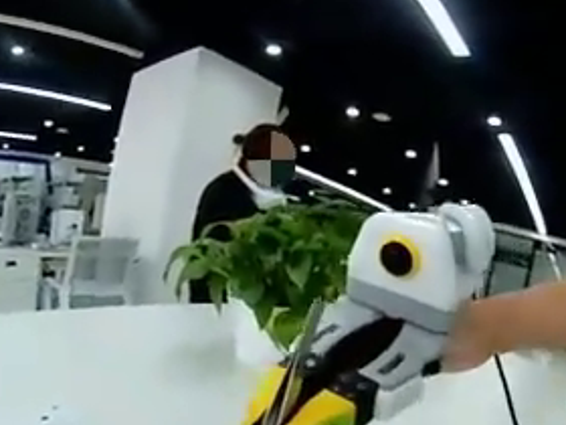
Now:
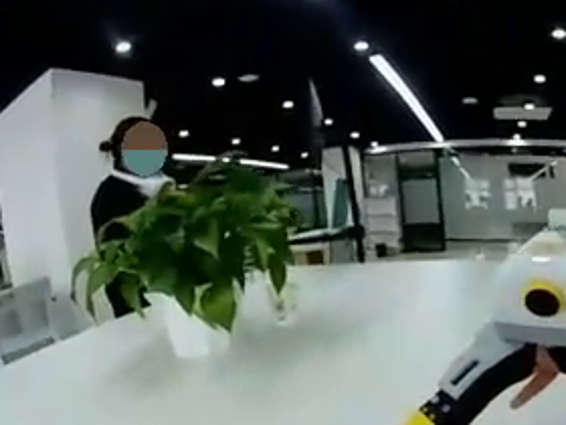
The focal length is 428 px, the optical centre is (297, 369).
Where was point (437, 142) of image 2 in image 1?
[539, 234]
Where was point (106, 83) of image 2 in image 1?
[248, 78]
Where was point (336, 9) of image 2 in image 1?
[480, 78]
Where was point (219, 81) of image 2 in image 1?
[353, 112]
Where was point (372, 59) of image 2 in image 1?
[501, 137]
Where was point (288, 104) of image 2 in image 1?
[410, 153]
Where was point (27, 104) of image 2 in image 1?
[168, 71]
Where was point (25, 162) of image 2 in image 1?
[150, 126]
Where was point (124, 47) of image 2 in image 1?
[274, 50]
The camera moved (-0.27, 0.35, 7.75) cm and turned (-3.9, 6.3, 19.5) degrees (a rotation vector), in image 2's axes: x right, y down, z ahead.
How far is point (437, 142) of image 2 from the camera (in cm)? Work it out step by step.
Same point in image 1: (539, 234)
Lens distortion: too large to triangulate
Estimated depth ≈ 503.6 cm
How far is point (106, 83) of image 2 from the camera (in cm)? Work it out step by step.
Same point in image 1: (248, 78)
Lens distortion: too large to triangulate
Estimated depth ≈ 279.2 cm
